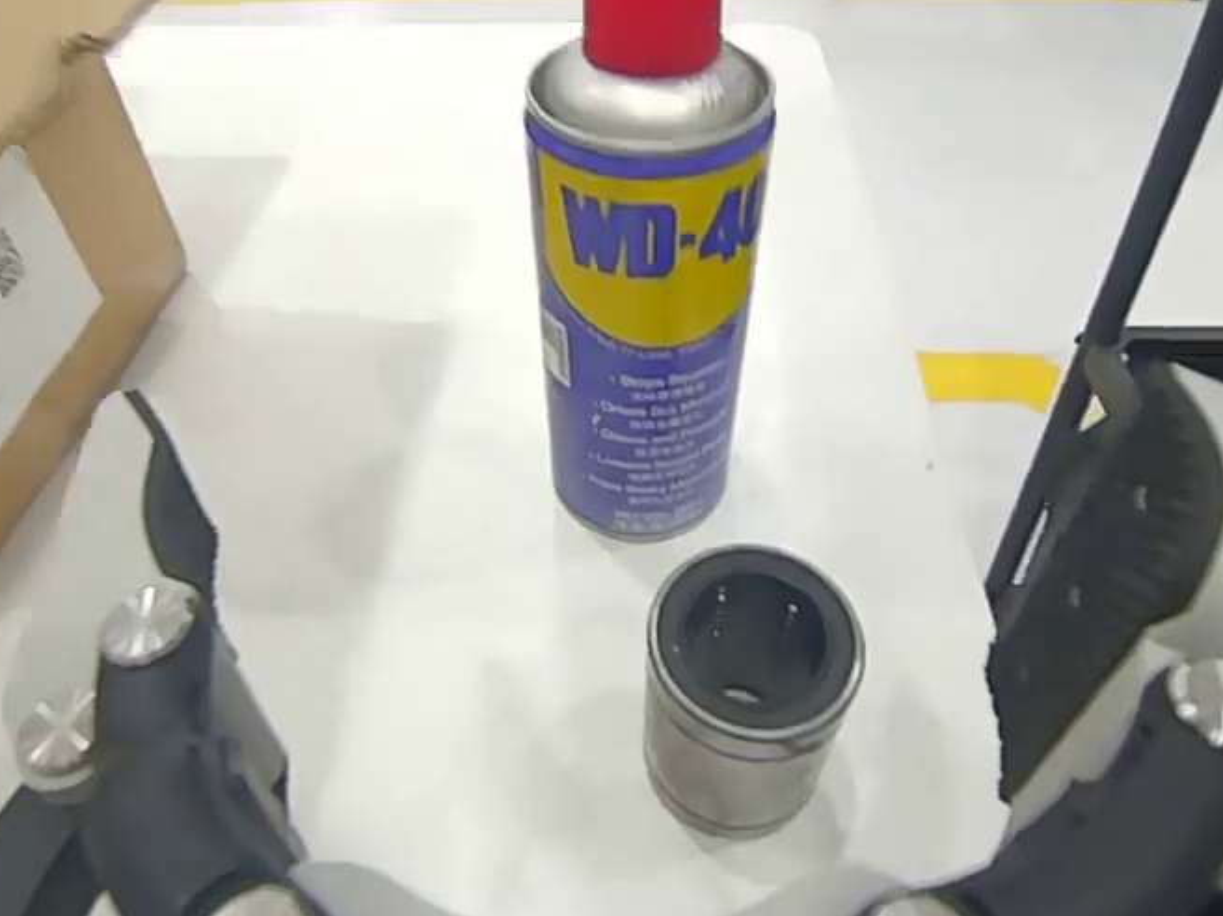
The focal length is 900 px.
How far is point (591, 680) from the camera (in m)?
0.28
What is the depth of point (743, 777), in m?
0.21
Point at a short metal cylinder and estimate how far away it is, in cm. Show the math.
Position in the image: (754, 689)
Opposite edges: (645, 688), (855, 694)
Apparent size = sqrt((855 - 645)**2 + (694 - 688)**2) = 210 px
Actual size ~ 4.8 cm
Depth = focal length * actual size / apparent size = 900 * 4.8 / 210 = 20.6 cm
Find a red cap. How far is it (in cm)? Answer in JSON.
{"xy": [654, 0], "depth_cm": 19.8}
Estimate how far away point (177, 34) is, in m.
0.61
